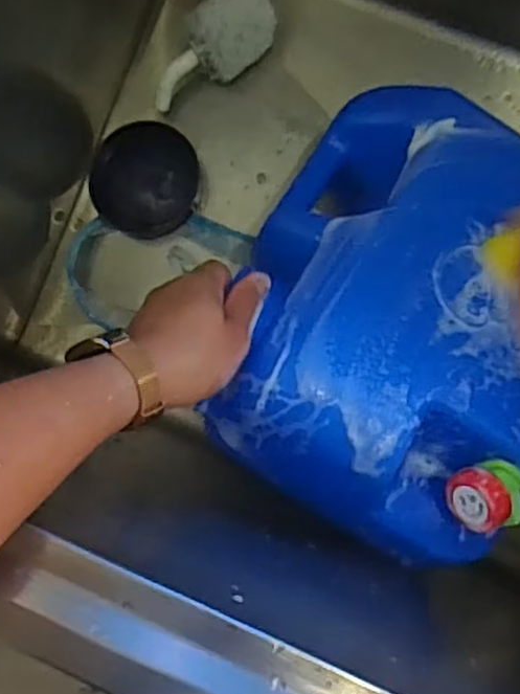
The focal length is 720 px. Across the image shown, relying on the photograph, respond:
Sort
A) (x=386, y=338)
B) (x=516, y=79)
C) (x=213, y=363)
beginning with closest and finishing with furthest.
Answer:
1. (x=213, y=363)
2. (x=386, y=338)
3. (x=516, y=79)

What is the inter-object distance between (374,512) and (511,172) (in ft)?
0.869

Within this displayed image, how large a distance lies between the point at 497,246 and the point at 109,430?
0.970 feet

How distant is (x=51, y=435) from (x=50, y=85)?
0.498 metres

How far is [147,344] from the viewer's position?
0.378 metres

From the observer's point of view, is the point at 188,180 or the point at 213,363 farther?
the point at 188,180

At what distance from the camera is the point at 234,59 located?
0.673 metres

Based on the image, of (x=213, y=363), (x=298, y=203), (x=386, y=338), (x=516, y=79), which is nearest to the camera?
(x=213, y=363)

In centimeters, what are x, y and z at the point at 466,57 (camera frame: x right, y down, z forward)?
(19.6, -27.6, 69.6)

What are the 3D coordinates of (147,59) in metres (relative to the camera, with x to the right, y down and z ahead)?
(-0.116, -0.294, 0.739)

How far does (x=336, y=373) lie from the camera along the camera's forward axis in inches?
16.91

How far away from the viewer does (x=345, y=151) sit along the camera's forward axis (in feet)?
1.859

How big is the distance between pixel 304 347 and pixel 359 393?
0.043 m

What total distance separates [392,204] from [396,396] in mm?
140

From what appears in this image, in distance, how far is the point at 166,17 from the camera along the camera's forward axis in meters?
0.739

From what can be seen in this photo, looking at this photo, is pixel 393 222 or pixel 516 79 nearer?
pixel 393 222

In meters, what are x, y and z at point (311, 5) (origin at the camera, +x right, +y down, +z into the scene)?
(0.049, -0.326, 0.697)

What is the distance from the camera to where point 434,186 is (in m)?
0.506

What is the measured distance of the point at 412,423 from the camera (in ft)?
1.427

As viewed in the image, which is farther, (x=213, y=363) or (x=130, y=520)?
(x=130, y=520)

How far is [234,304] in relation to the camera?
43.9 centimetres

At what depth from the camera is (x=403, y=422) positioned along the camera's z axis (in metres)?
0.429

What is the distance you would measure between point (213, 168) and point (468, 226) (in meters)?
0.302
